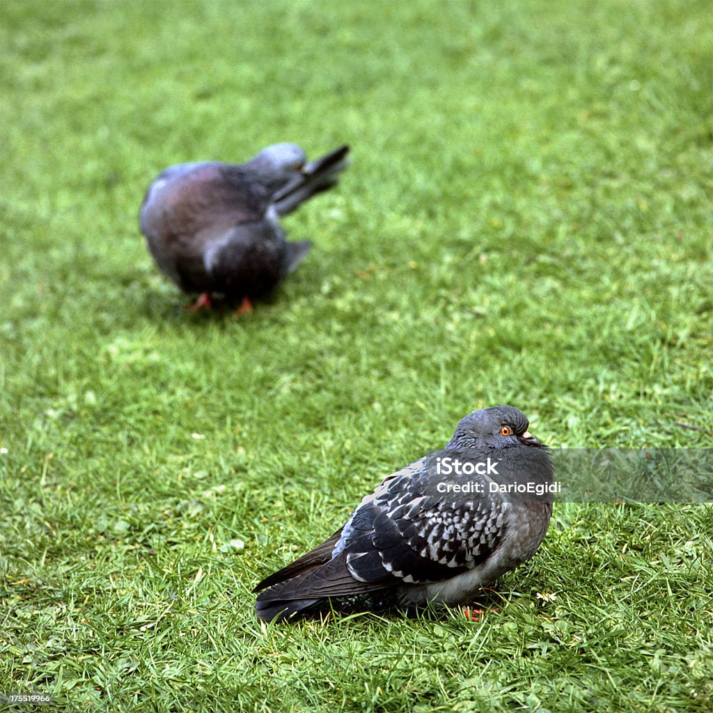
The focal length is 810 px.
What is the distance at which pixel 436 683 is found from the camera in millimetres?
2824

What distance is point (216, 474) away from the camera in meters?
4.25

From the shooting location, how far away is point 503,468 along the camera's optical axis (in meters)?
3.16

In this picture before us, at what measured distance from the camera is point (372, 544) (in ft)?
10.2

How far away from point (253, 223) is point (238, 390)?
1.47 meters

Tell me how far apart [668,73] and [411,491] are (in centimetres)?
549

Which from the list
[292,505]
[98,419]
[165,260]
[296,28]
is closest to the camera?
[292,505]

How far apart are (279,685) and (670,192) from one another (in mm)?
4622

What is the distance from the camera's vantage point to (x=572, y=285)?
17.6 feet

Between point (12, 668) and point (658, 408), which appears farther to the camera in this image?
point (658, 408)

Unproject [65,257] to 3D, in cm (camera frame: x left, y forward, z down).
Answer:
(242, 675, -82)

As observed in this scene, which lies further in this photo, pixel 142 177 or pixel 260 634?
pixel 142 177

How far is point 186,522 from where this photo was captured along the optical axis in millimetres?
3982

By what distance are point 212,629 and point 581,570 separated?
1.49 m

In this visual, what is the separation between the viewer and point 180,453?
4.46m

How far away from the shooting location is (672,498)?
357cm

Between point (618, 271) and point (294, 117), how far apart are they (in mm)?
4196

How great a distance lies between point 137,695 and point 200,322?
128 inches

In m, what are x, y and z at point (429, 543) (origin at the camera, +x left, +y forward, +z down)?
(-0.27, 3.02, 0.69)

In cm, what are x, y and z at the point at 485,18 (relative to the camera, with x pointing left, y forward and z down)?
(-140, 884, -367)

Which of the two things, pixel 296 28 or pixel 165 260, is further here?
pixel 296 28

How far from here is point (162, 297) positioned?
6242 mm

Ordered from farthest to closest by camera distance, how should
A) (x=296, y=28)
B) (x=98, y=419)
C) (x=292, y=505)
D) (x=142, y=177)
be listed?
(x=296, y=28), (x=142, y=177), (x=98, y=419), (x=292, y=505)
